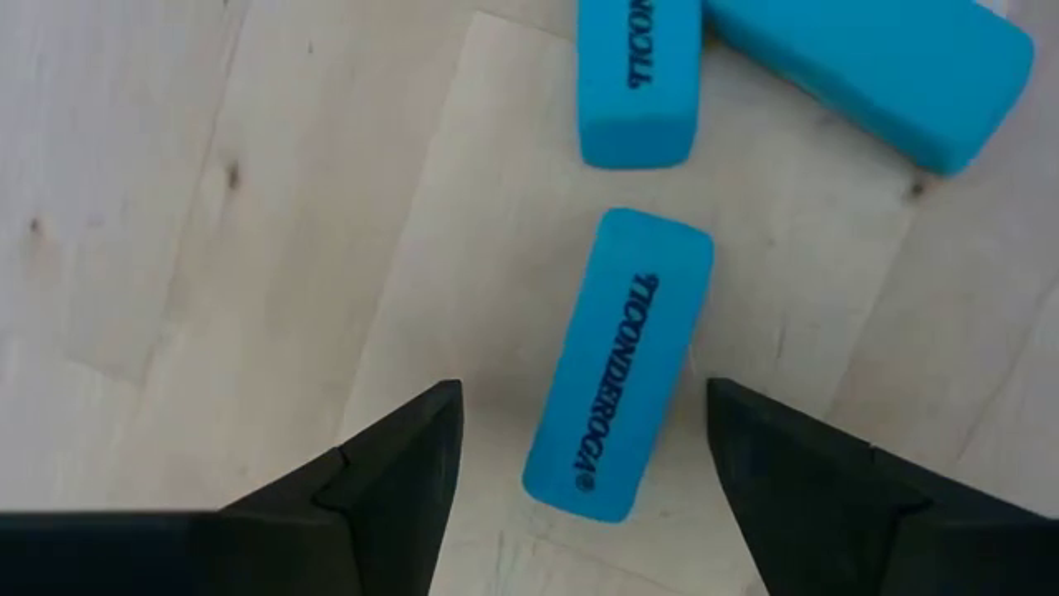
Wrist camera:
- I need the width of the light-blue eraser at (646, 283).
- Approximately 1.9 cm.
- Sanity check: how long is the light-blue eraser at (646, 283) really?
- Approximately 5.4 cm.
